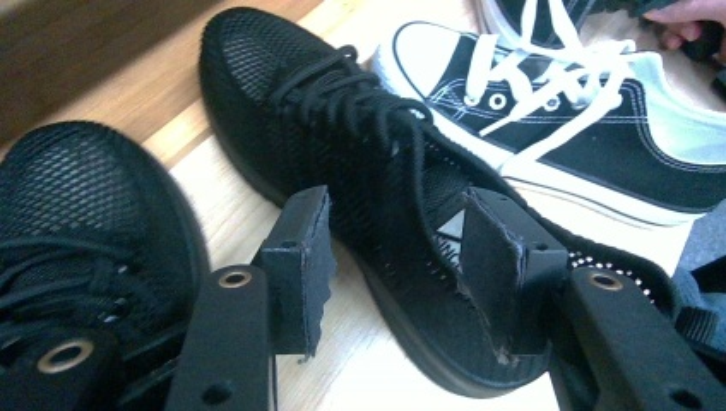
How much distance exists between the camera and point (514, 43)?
23.9 centimetres

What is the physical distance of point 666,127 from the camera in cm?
22.3

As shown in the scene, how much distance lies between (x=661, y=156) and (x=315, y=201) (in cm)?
22.7

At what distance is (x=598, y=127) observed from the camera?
22.1 centimetres

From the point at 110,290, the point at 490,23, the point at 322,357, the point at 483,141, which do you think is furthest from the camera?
the point at 490,23

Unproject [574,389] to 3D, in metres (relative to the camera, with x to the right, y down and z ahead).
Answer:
(0.036, 0.032, 0.063)

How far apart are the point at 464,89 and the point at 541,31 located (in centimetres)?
5.8

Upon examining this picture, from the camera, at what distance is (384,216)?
0.491ft

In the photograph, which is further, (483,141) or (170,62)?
(170,62)

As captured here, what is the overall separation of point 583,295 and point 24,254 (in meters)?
0.184

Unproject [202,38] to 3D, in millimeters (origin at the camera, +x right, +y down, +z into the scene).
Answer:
(-96, -100, 220)

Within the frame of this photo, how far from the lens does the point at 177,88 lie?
0.253 m

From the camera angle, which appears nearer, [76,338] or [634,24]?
[76,338]

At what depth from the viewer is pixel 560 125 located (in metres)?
0.224

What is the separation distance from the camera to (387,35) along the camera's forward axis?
0.806 feet

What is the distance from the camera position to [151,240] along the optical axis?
0.163 m

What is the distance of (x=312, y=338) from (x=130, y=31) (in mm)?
286
